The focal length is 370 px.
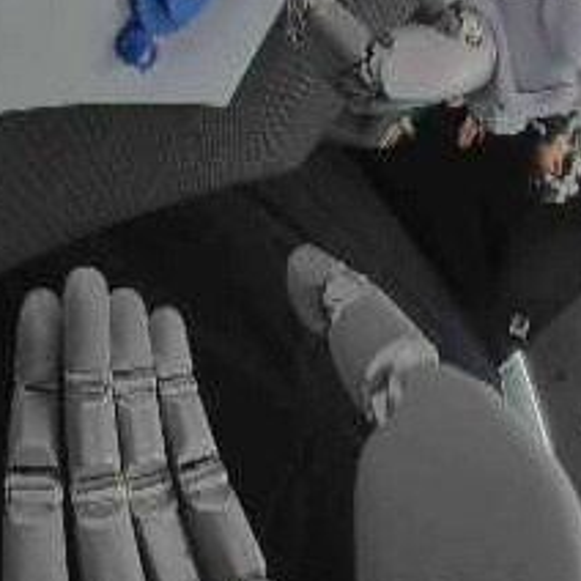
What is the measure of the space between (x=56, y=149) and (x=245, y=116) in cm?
24.7

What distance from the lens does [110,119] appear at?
239 mm

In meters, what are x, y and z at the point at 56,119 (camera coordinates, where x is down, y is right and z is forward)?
(-0.089, -0.140, 0.194)

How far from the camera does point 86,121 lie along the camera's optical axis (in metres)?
0.219

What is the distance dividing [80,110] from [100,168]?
5.7 cm

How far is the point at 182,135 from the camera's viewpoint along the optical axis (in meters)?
0.334

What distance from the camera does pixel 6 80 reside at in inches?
5.61

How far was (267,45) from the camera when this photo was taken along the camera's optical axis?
345mm

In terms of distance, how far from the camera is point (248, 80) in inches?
14.39

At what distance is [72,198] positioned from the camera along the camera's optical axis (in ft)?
0.825

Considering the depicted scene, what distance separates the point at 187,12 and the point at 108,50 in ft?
0.161

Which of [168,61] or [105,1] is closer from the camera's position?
[105,1]

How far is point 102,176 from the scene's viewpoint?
269 millimetres

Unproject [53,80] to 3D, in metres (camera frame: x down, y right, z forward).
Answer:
(-0.097, -0.126, 0.170)

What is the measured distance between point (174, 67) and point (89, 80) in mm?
75

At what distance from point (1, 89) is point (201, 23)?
0.144m

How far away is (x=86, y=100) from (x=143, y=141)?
88mm

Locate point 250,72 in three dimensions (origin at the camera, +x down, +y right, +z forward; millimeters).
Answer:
(-178, -39, 358)

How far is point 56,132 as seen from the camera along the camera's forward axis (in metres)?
0.200
